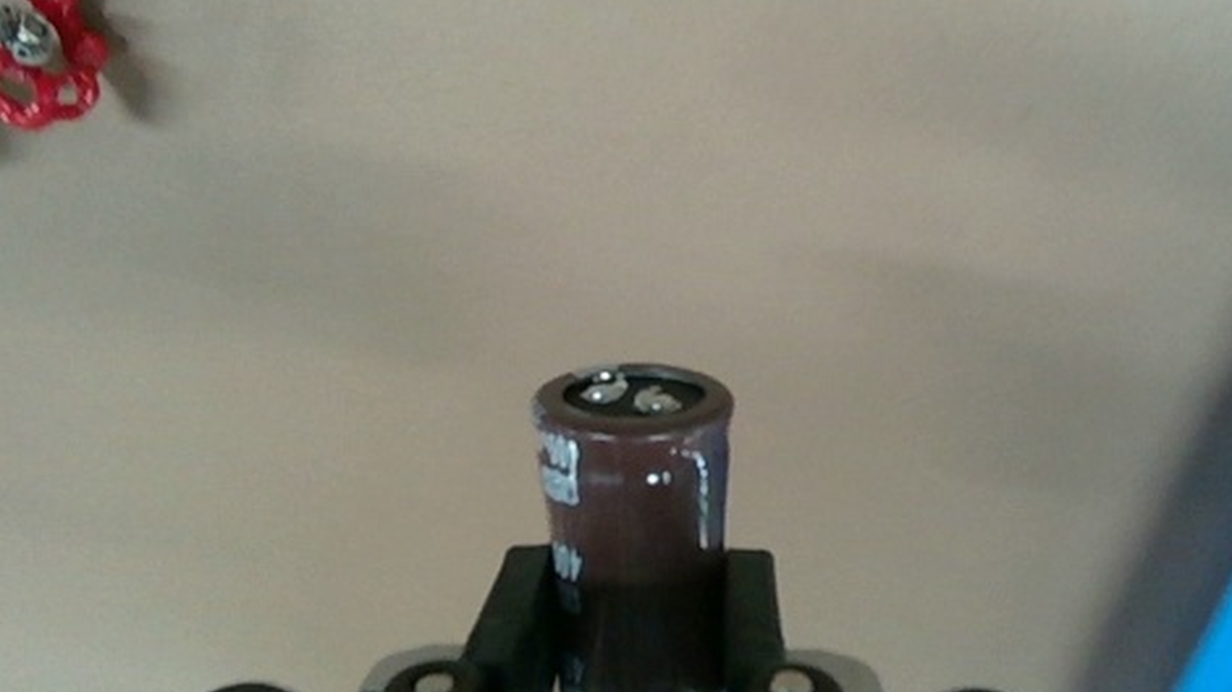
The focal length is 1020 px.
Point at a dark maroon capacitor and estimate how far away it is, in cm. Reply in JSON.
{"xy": [630, 431], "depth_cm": 13.9}
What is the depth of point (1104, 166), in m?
0.295
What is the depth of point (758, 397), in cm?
32.6
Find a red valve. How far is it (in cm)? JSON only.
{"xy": [6, 38], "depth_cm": 27.0}
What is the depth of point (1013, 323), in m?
0.313
